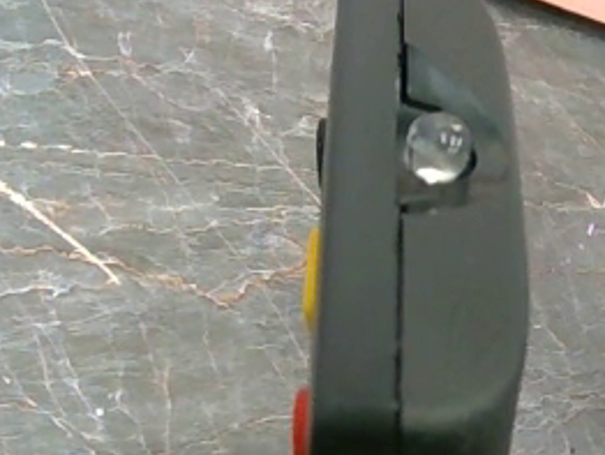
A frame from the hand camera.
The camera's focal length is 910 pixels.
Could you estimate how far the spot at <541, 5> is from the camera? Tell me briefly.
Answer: 448 mm from the camera.
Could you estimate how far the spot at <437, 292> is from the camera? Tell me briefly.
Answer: 61 mm from the camera.
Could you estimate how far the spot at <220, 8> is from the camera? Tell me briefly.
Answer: 351 mm from the camera.
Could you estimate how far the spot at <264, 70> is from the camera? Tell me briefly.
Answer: 337 mm from the camera.
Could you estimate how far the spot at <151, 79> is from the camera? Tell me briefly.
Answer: 313 mm from the camera.
